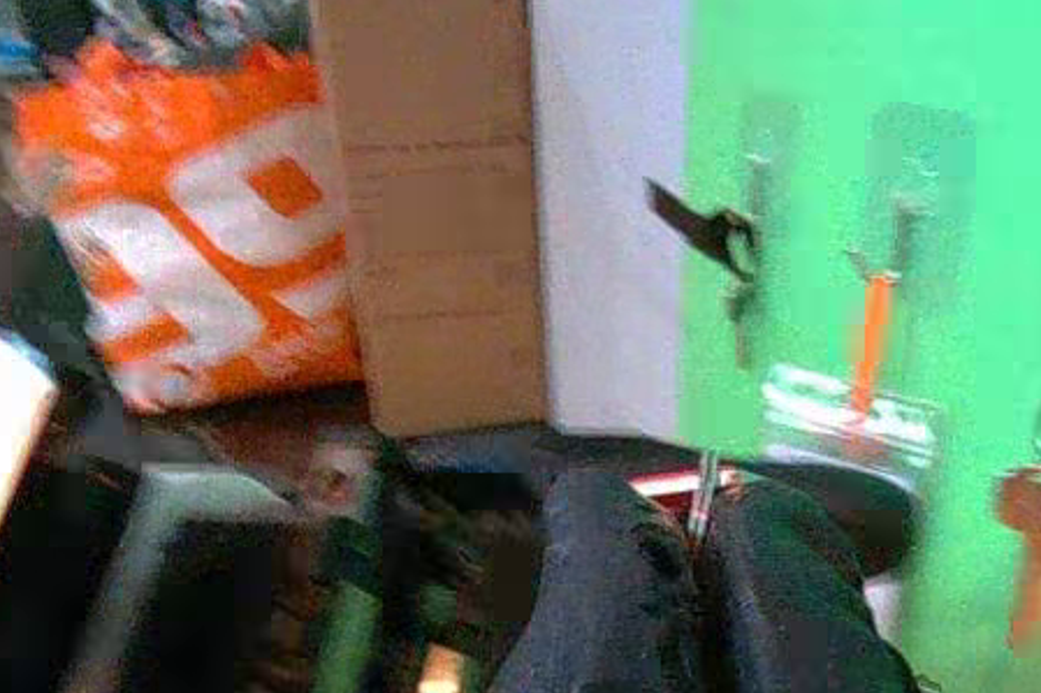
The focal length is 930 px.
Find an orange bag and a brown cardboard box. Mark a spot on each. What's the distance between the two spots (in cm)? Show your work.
Orange bag: at (195, 205), depth ≈ 84.8 cm
Brown cardboard box: at (437, 332), depth ≈ 84.4 cm
Gap across the image ≈ 25.2 cm
Depth gap = 84.8 − 84.4 = 0.4 cm
Straight-line distance = √(gap across the image² + depth gap²) = √(25.2² + 0.4²) = 25.2 cm
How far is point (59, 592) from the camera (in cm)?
11.2
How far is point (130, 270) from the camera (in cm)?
85.9
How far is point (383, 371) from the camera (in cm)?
84.9
